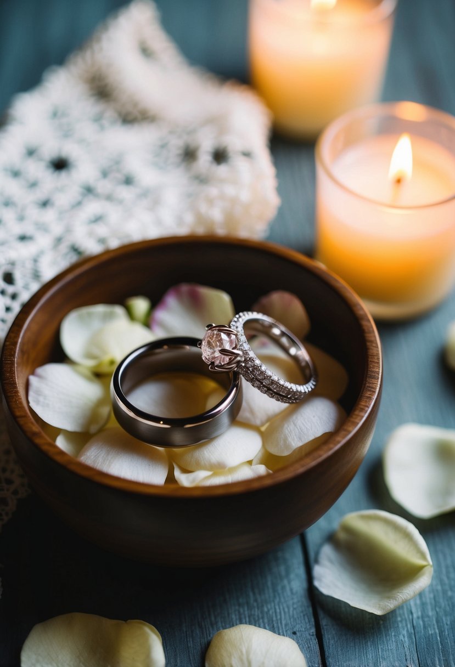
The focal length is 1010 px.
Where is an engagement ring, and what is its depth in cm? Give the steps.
Location: (248, 364)
Opposite edges: (207, 329), (315, 384)
Size in pixels = sqrt((315 - 207)**2 + (384 - 329)**2) = 121 px
Real size ~ 2.2 cm
Depth = focal length * real size / size in pixels = 1010 * 2.2 / 121 = 18.4 cm
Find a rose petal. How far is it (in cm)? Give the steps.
Location: (374, 561)
Opposite edges: (315, 568), (430, 556)
Size in pixels = sqrt((430 - 315)**2 + (568 - 556)**2) = 116 px
Real size ~ 2.1 cm
Depth = focal length * real size / size in pixels = 1010 * 2.1 / 116 = 18.3 cm
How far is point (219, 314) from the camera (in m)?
0.207
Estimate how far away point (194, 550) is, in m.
0.168
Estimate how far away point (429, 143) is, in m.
0.241
